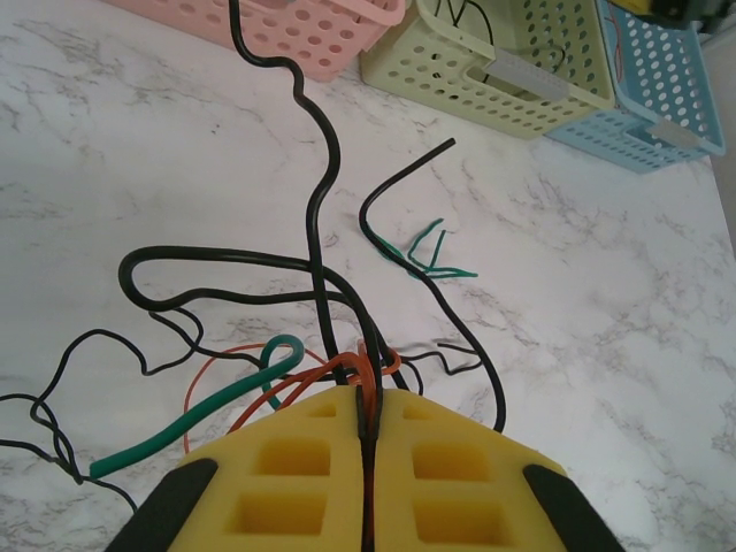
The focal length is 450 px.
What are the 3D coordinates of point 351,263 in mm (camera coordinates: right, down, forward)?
(-10, -7, 302)

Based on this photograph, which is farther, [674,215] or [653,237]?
[674,215]

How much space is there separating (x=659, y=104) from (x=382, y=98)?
0.395 m

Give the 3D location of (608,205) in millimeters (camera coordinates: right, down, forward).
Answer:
(266, -76, 488)

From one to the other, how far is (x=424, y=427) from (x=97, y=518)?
202mm

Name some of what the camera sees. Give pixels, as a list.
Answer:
- short green wire [429, 269]

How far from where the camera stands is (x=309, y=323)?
0.908 ft

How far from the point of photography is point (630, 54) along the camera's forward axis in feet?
1.877

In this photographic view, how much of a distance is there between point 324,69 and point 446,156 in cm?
12.4

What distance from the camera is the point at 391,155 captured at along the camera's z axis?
0.343m

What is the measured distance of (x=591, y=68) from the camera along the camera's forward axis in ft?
1.275

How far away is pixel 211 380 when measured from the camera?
0.240 meters

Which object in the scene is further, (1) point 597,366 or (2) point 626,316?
(2) point 626,316

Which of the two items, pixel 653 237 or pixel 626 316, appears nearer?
pixel 626 316

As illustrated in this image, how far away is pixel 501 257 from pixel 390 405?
32.0cm

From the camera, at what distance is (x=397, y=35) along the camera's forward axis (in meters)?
0.293

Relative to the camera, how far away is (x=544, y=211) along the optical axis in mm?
425

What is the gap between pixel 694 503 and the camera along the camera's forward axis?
441 mm
